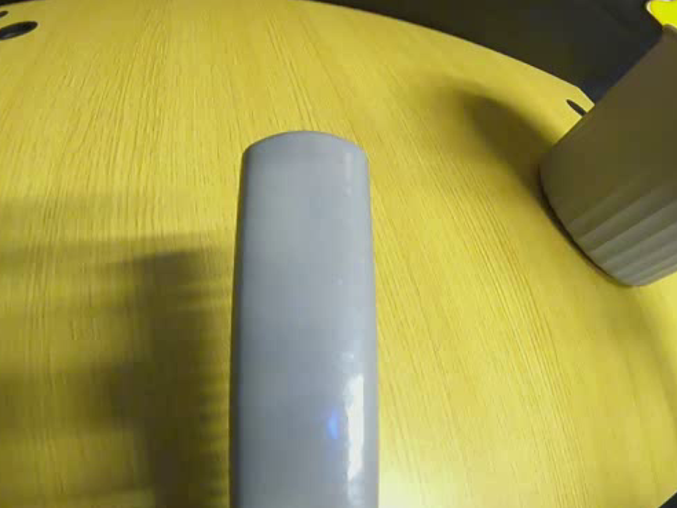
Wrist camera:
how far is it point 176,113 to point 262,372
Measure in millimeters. ~251 mm
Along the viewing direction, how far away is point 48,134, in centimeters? ~23.5 cm
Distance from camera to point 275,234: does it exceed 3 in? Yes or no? yes
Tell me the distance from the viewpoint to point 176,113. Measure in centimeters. ~28.0 cm
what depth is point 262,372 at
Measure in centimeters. ~9.7 cm
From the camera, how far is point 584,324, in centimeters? ~32.1 cm
